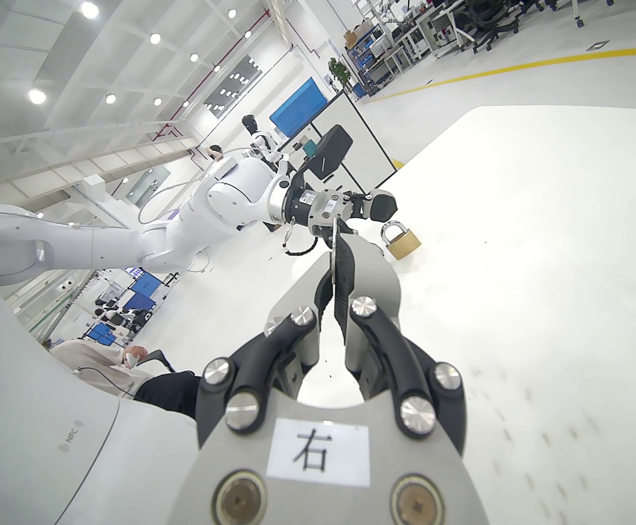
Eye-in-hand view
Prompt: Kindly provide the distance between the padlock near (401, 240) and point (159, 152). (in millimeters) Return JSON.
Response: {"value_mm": 7808}

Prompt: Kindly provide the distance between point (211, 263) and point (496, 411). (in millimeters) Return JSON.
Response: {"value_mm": 5737}

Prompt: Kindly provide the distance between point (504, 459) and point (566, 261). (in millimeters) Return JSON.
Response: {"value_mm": 182}

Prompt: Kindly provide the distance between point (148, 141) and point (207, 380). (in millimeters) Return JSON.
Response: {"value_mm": 8156}

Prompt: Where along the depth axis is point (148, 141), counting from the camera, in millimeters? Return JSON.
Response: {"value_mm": 6147}

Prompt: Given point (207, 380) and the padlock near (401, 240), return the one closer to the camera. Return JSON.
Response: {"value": "point (207, 380)"}

